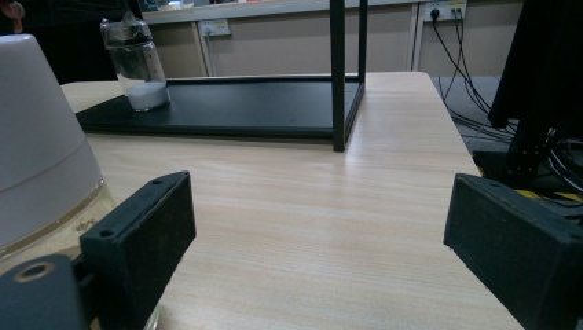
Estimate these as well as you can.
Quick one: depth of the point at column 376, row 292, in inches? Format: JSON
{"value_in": 5.9}
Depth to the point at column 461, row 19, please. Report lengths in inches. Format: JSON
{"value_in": 55.1}
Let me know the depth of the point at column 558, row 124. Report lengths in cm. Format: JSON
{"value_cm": 117.3}
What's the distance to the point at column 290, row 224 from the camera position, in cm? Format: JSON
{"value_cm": 19.9}
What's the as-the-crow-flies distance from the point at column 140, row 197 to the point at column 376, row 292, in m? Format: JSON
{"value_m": 0.122}
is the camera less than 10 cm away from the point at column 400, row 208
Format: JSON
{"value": false}
